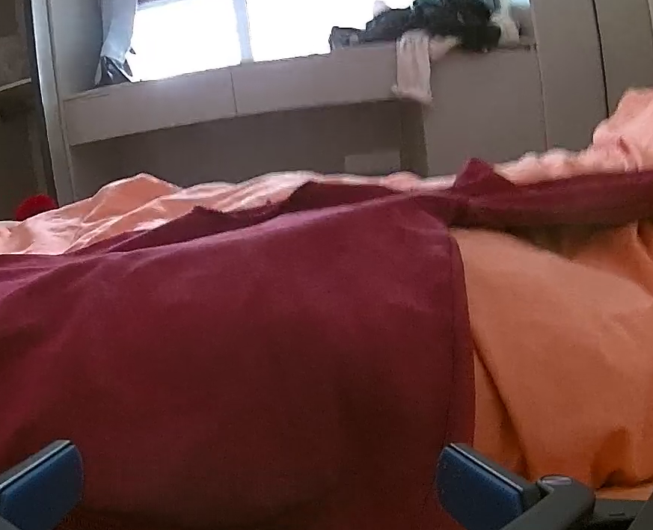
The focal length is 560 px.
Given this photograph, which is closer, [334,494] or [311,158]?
[334,494]

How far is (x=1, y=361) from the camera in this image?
0.827 ft

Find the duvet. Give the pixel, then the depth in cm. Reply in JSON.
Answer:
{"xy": [628, 332], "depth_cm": 29.4}

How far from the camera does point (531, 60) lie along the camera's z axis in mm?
1829

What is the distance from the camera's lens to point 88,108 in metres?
1.941

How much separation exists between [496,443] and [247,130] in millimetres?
2309

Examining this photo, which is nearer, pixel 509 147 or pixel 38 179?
pixel 509 147

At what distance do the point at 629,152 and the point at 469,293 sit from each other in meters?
0.443

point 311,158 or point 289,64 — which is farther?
point 311,158

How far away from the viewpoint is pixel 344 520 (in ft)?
0.737

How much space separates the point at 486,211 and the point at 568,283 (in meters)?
0.107

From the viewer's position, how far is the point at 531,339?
283mm

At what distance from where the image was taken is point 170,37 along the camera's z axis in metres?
2.480

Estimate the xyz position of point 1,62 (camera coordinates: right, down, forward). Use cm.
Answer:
(-137.3, -92.5, 201.4)

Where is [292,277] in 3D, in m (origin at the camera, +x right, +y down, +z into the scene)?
(-0.019, 0.007, 0.306)

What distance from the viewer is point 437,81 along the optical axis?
1854 millimetres

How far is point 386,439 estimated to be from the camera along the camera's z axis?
0.242 metres

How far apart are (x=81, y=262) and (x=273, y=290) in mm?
133
